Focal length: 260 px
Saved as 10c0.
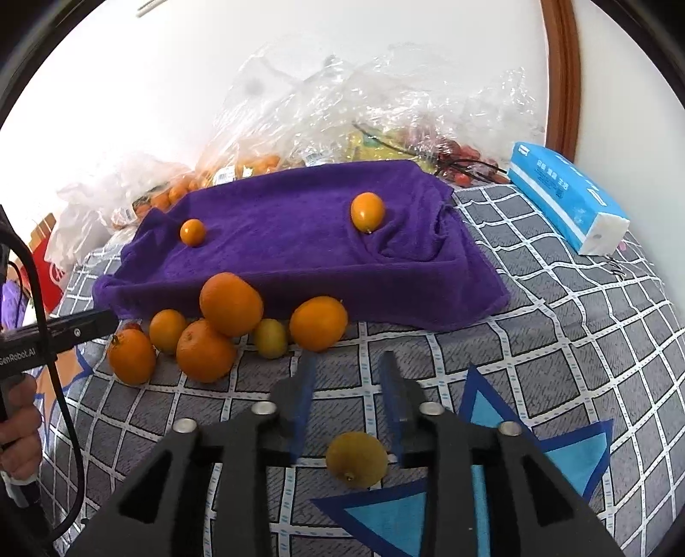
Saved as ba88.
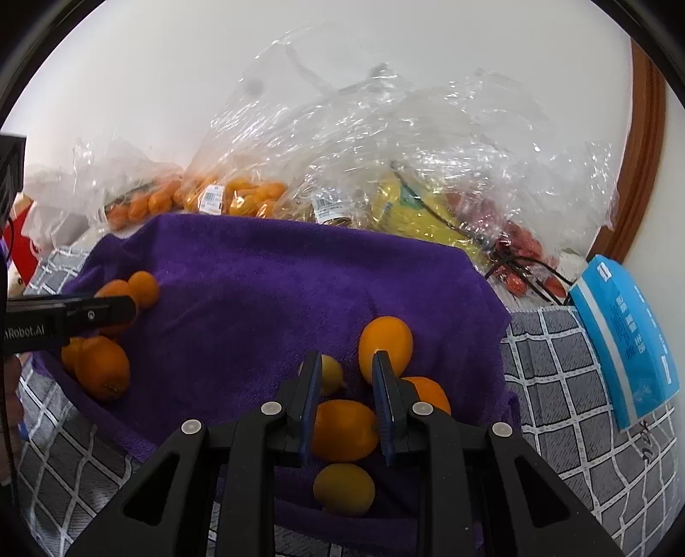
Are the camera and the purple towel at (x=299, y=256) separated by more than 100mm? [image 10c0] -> Yes
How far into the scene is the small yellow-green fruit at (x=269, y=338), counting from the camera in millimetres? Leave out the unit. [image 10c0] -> 153
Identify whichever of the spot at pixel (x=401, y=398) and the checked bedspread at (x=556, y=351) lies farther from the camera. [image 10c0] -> checked bedspread at (x=556, y=351)
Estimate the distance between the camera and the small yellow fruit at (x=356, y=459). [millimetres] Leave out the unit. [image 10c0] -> 94
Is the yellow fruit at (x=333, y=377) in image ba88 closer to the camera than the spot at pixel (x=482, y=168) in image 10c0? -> Yes
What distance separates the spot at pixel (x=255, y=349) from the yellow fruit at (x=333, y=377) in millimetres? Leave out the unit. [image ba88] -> 59
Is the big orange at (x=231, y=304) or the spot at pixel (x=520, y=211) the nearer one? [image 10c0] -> big orange at (x=231, y=304)
